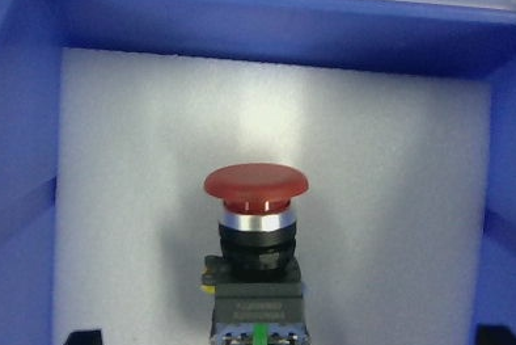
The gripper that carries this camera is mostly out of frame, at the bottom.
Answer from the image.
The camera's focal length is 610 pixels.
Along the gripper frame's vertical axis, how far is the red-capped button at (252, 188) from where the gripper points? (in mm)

29 mm up

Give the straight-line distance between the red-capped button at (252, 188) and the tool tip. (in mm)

64 mm

